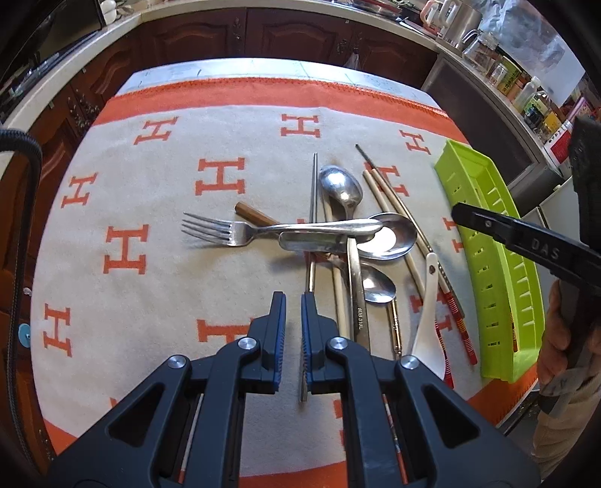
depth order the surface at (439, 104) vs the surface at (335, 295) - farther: The surface at (439, 104).
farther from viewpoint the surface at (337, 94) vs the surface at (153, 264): The surface at (337, 94).
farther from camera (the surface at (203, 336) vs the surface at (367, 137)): The surface at (367, 137).
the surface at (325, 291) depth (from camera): 6.8 inches.
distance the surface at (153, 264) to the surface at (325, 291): 5.4 inches.
